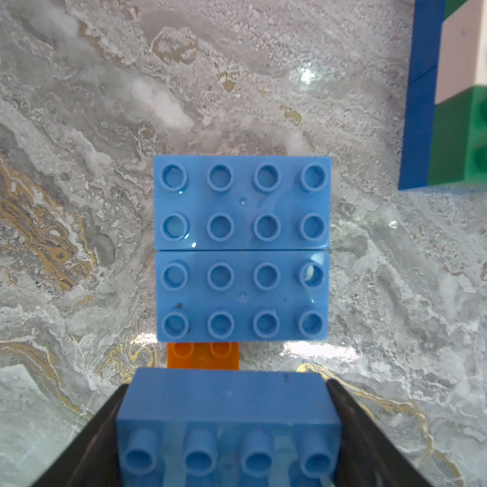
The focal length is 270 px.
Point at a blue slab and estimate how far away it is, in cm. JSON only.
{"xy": [212, 295], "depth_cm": 9.6}
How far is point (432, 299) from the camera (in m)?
0.142
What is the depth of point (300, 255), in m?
0.096
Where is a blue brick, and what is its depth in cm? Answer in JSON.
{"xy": [420, 102], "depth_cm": 12.5}
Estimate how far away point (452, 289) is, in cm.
14.2
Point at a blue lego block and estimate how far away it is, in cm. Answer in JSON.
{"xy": [209, 428], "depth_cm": 7.1}
